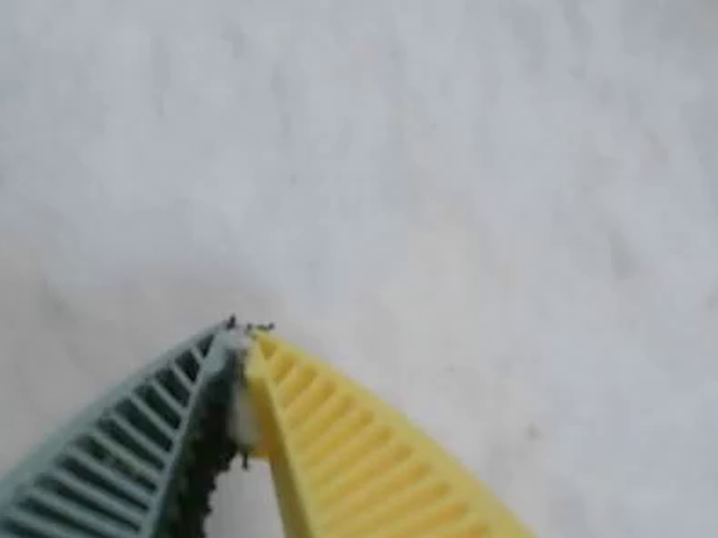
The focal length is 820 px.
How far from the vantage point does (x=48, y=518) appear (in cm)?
9.0

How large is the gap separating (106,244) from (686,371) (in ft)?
0.34

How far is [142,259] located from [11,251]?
0.081ft

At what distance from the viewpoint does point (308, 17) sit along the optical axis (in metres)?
0.15

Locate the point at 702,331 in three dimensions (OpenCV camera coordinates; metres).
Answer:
(0.056, 0.010, 0.142)

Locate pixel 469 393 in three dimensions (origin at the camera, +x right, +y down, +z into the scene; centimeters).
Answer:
(1.8, 2.1, 14.1)

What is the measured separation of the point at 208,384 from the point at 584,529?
69 mm

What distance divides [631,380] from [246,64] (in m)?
0.09

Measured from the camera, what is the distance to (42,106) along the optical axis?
0.498 feet

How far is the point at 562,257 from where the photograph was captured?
144 mm

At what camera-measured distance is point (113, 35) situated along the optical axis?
5.98 inches

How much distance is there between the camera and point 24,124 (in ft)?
0.50

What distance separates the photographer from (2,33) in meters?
0.15

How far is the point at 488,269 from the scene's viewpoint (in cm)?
14.5

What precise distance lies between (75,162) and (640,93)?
102 mm

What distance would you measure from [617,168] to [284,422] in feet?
0.25

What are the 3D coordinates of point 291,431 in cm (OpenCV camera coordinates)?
(-0.9, 2.1, 10.7)

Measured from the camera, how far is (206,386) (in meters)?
0.11
